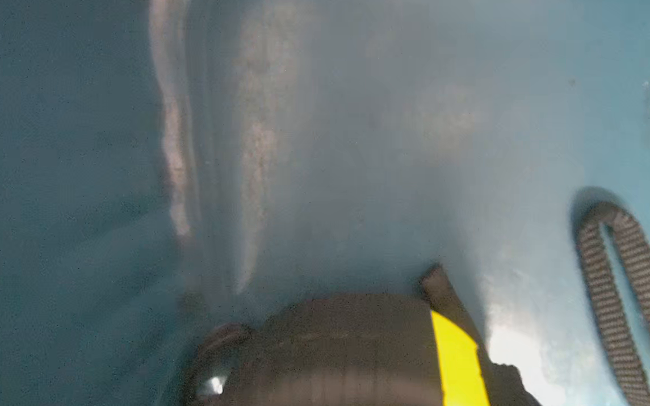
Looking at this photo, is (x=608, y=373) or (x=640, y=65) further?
(x=608, y=373)

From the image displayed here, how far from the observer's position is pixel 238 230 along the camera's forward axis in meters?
0.12

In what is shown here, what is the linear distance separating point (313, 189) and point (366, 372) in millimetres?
50

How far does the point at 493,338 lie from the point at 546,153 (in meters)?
0.06

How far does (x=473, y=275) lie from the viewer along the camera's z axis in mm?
119

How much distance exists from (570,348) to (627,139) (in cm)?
6.3

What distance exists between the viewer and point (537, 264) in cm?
11.7

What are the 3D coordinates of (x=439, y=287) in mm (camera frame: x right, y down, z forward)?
(34, 23, 114)

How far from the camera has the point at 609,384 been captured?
126 millimetres

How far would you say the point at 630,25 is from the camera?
9.5cm

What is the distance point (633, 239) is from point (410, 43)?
8.2 centimetres

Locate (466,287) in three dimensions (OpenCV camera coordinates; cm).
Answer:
(4.4, 2.4, 12.0)

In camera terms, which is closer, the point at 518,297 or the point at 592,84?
the point at 592,84

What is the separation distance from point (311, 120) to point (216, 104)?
1.11 inches

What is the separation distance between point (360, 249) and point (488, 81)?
0.06 metres

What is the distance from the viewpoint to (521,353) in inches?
4.90

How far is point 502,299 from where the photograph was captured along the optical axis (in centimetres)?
12.0

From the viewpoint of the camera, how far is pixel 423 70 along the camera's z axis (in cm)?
10.2

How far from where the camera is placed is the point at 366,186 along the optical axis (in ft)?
0.37

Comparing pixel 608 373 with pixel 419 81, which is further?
pixel 608 373

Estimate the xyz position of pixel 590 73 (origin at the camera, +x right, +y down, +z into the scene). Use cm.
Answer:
(7.1, -3.3, 9.9)
